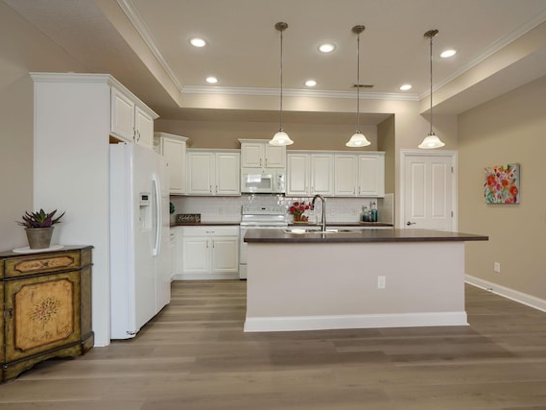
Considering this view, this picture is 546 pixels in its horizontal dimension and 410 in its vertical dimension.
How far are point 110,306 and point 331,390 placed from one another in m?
2.00

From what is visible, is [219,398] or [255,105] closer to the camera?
[219,398]

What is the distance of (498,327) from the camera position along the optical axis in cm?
266

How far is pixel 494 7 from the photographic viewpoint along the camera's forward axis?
2499 millimetres

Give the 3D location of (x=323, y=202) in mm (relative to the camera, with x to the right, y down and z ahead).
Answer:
(536, -30, 2870)

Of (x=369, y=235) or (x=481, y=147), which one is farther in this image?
(x=481, y=147)

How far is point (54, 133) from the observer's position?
8.15 ft

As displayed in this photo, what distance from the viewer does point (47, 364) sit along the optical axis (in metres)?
2.22

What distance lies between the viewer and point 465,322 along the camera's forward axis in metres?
2.78

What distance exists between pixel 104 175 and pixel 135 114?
86 centimetres

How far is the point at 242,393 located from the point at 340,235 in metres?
1.55

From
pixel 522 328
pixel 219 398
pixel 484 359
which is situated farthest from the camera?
pixel 522 328

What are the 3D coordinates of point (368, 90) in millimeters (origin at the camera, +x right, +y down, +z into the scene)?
(1549, -1834, 4383)

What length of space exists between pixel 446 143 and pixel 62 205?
532 centimetres

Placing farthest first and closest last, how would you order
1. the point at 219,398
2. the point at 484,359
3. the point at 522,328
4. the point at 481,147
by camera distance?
1. the point at 481,147
2. the point at 522,328
3. the point at 484,359
4. the point at 219,398

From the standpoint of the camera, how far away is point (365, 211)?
5267mm

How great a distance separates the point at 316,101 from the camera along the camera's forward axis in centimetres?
452

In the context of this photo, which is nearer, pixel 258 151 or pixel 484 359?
pixel 484 359

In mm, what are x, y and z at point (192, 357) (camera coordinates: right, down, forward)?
(-641, 1224, 2259)

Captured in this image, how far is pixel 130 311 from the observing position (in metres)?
2.58

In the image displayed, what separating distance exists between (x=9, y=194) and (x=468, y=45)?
15.6ft

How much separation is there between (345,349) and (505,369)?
3.81 ft

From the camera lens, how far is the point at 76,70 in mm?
3079
